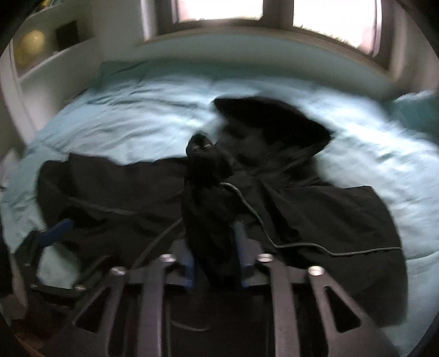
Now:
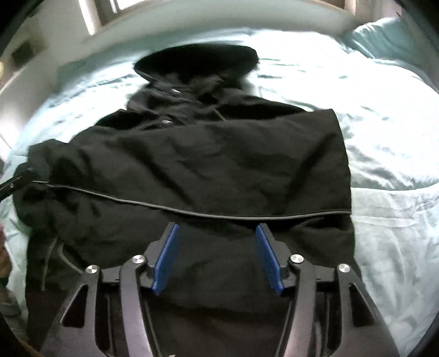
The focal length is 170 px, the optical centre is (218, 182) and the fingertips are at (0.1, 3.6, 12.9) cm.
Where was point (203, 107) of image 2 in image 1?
[292, 180]
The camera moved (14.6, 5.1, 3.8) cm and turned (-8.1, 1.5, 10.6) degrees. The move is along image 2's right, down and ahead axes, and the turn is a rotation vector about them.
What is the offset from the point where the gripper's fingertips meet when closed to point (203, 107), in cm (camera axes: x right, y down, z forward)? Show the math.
Same point in image 1: (292, 180)
Lens distortion: too large to triangulate
Depth ≈ 24.9 cm
Right of the camera ≈ -2.4 cm
Down from the camera ≈ -11.9 cm
From the fingertips = (right, down, depth) − fingertips = (-2.4, -11.9, 24.9) − (0.1, 3.6, 12.9) = (-2.5, -15.5, 12.0) cm
Between the fingers? no
